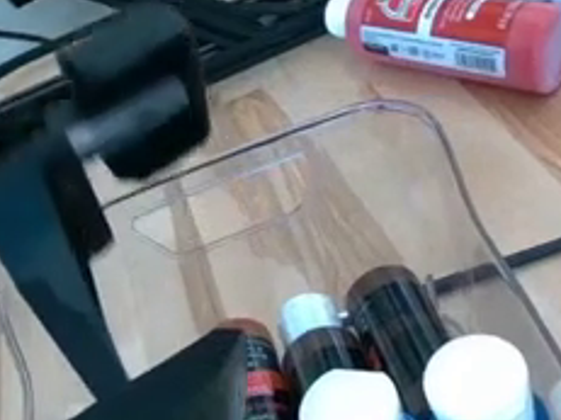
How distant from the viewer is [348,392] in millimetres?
207

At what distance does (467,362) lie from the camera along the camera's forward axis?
201 mm

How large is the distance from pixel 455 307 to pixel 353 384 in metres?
0.15

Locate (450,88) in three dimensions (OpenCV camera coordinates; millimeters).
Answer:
(104, -73, 473)

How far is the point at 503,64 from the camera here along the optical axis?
0.43m

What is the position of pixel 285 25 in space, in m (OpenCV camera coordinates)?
(0.005, -0.129, 0.558)

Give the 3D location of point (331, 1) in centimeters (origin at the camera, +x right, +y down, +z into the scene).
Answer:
(3.5, -13.8, 52.3)

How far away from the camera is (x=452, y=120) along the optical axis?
17.66 inches

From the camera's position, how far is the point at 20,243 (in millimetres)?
192

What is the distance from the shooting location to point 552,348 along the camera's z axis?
0.32m

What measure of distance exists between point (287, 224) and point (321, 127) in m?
0.08

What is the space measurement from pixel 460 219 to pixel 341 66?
178 millimetres

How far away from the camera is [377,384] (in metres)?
0.21

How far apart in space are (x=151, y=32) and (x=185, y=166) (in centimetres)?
28.3

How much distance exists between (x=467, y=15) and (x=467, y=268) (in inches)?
6.19

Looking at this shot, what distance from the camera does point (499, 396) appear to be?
0.629 ft

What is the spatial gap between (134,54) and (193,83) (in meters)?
0.02

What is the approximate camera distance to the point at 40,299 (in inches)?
7.48
